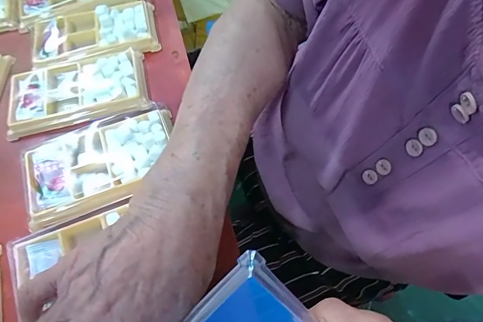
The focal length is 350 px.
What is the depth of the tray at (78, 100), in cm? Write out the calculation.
Opposite edges: (8, 108), (145, 74)
Physical size ≈ 14.1 cm
Size in pixels = √((145 - 8)² + (108 - 74)²) = 141 px
Depth = focal length × physical size / size in pixels = 350 × 14.1 / 141 = 35.0 cm
